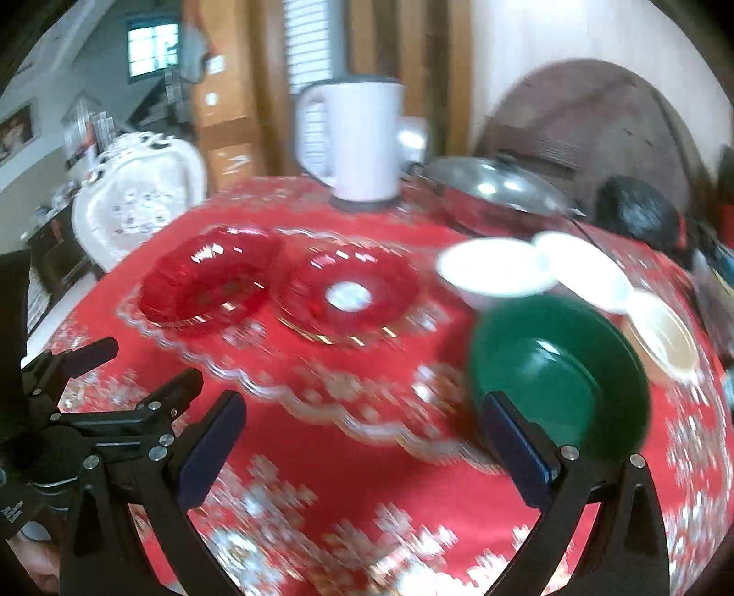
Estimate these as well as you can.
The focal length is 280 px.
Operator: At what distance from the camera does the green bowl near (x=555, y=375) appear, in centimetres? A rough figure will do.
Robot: About 23 centimetres.
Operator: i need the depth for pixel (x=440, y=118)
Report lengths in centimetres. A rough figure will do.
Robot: About 81 centimetres.
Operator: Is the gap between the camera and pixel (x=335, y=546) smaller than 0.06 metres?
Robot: No.
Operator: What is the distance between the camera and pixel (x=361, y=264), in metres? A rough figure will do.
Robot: About 0.34 metres.
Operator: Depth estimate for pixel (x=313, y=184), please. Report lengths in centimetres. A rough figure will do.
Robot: About 61 centimetres.
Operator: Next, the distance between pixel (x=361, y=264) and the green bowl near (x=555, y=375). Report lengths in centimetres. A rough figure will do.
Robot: About 25 centimetres.
